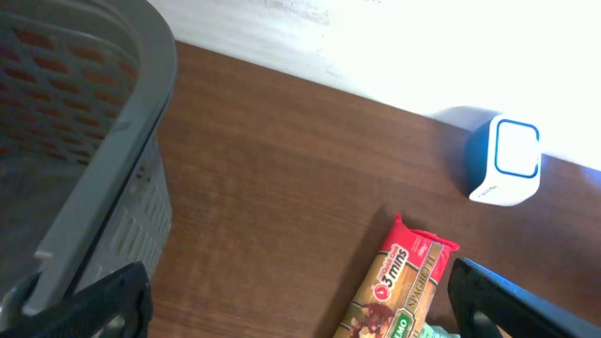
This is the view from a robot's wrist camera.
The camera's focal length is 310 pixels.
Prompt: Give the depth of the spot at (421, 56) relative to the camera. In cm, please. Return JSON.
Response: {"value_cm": 46.4}

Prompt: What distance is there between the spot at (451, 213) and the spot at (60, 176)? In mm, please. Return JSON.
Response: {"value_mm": 563}

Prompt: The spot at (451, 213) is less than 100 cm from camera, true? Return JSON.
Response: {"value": true}

